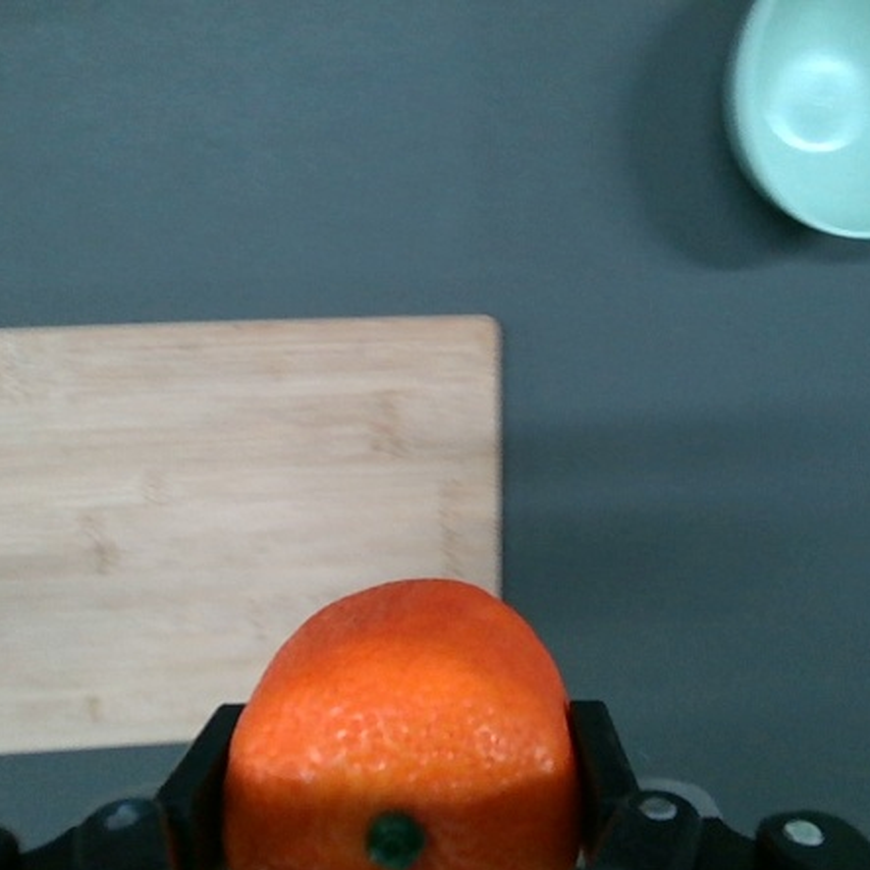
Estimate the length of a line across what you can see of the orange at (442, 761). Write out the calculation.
True span ≈ 5.9 cm
Edges: (228, 761), (574, 761)
Span in pixels = 574 - 228 = 346 px
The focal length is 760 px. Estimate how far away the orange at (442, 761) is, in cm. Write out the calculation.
Distance = focal length × true span / span in pixels = 760 × 5.9 / 346 = 13.0 cm
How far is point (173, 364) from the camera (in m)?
0.374
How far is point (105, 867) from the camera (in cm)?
10.0
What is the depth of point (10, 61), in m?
0.338
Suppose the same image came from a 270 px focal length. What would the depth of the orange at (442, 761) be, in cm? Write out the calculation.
Distance = focal length × true span / span in pixels = 270 × 5.9 / 346 = 4.6 cm
